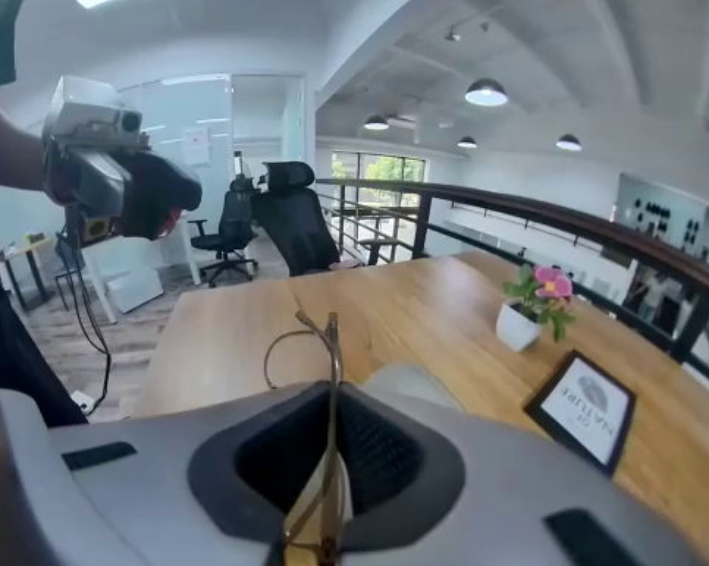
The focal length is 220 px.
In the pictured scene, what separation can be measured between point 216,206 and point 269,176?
1900mm

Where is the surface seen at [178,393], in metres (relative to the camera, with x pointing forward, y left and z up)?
(0.223, 0.228, -0.149)

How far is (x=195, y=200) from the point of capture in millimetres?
150

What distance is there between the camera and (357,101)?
158.34 inches

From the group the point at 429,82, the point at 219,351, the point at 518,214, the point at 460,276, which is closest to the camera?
the point at 219,351

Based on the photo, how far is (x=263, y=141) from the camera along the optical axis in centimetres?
286.0

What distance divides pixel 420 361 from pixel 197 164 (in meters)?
3.036

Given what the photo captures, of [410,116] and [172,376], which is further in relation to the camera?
[410,116]

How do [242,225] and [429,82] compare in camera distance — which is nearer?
[242,225]

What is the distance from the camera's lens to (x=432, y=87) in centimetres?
360.8

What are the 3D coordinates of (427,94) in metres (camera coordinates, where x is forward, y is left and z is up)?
(3.900, -1.696, 4.098)

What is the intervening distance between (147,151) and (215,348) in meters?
0.286

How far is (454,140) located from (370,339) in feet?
21.648

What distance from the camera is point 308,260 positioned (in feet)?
3.877

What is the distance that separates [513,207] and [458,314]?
0.610m

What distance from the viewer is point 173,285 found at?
196.2 centimetres

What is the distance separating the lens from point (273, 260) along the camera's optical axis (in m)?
2.780

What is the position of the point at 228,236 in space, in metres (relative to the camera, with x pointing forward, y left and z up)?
(1.970, 1.248, 0.460)

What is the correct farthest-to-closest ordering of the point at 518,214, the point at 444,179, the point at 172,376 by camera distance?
1. the point at 444,179
2. the point at 518,214
3. the point at 172,376

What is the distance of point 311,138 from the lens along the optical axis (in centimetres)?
253.7

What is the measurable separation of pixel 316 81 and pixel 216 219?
7.118 ft

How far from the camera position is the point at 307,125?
242.9 centimetres

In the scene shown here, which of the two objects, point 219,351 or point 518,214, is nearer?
point 219,351
